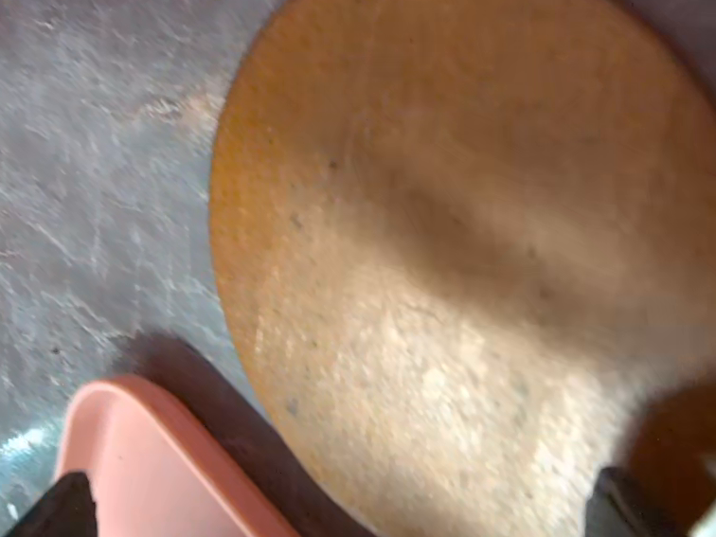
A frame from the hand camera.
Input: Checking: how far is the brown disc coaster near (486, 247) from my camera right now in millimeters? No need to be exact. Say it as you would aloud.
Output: one hundred ten millimetres
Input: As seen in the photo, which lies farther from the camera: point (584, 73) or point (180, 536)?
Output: point (180, 536)
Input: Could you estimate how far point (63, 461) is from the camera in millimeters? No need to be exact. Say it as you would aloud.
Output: two hundred eleven millimetres
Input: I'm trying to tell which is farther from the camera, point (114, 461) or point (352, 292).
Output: point (114, 461)
